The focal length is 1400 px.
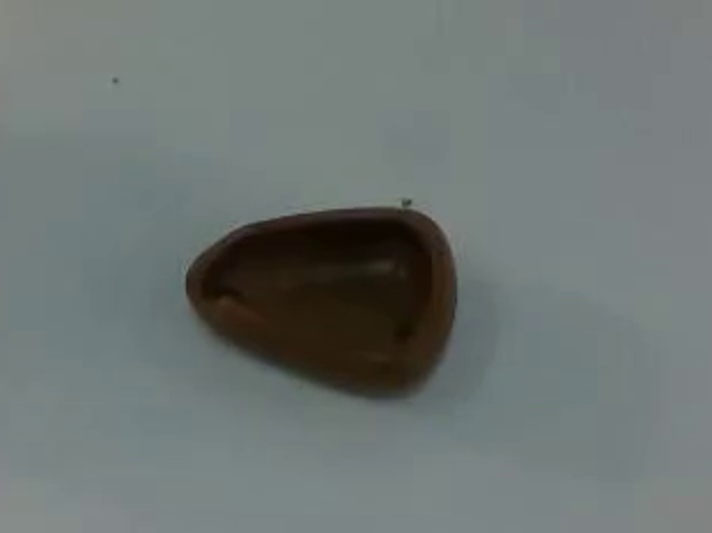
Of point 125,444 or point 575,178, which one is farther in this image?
point 575,178

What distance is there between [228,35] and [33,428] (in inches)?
8.70

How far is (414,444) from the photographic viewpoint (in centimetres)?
46.3

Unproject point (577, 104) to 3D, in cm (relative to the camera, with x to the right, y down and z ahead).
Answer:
(9.0, -6.6, 58.4)

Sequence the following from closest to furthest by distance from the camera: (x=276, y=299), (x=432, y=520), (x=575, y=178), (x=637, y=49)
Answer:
(x=432, y=520) < (x=276, y=299) < (x=575, y=178) < (x=637, y=49)

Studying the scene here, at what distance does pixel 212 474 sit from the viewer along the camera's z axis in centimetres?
45.3

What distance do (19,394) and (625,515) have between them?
20.6 centimetres

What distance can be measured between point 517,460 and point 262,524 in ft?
0.284

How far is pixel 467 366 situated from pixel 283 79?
0.171 meters

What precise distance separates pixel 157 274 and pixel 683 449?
196 mm

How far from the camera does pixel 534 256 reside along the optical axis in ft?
1.720

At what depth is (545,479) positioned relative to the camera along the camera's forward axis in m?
0.454

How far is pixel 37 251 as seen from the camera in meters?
0.523

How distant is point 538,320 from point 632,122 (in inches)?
4.57

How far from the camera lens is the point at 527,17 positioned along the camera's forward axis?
2.045 ft

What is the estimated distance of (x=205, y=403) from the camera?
1.556 feet

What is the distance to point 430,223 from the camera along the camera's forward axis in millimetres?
506

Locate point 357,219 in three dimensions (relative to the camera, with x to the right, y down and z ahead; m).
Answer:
(0.000, -0.017, 0.504)

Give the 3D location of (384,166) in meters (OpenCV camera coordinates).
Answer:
(0.011, -0.039, 0.557)

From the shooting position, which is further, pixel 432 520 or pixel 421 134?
pixel 421 134

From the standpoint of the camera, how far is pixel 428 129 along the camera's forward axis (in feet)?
1.878

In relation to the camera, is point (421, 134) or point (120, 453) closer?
point (120, 453)

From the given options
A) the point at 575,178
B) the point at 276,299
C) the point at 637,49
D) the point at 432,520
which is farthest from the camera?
the point at 637,49
